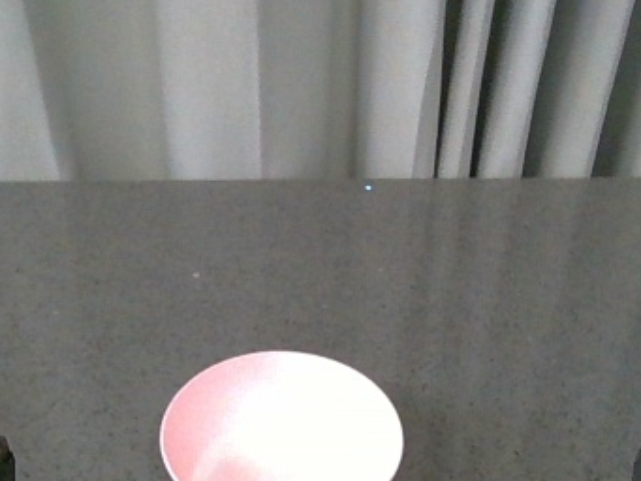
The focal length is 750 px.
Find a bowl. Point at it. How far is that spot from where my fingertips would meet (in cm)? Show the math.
Where the fingertips would meet: pixel (320, 458), depth ≈ 10.0 cm
Bowl: pixel (281, 440), depth ≈ 43.3 cm
Ahead = object depth − fingertip depth = 43.3 − 10.0 = 33.3 cm
Right of the fingertips ≈ 0.3 cm
Down from the fingertips ≈ 6.4 cm
Distance = √(ahead² + right² + down²) = √(33.3² + 0.3² + 6.4²) = 33.9 cm
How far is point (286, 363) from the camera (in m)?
0.429
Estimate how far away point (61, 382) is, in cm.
47.5
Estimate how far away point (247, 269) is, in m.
0.591
